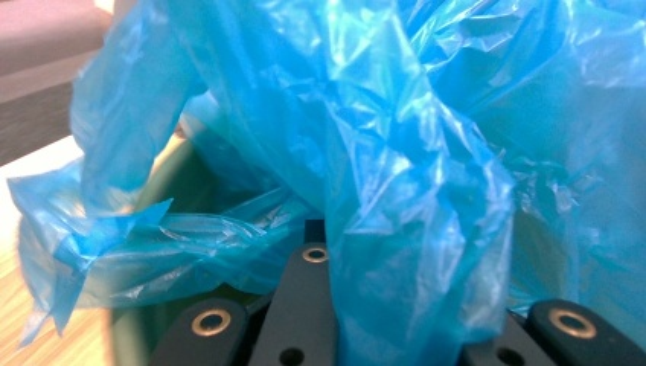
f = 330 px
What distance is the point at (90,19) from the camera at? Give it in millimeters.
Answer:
1810 mm
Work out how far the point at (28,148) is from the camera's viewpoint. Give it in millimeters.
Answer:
1160 mm
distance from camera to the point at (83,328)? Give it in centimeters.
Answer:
26.0 cm
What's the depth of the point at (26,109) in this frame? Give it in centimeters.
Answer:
127.9 cm
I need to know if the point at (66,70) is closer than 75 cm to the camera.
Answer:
No
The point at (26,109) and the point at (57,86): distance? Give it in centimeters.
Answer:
17.6 cm
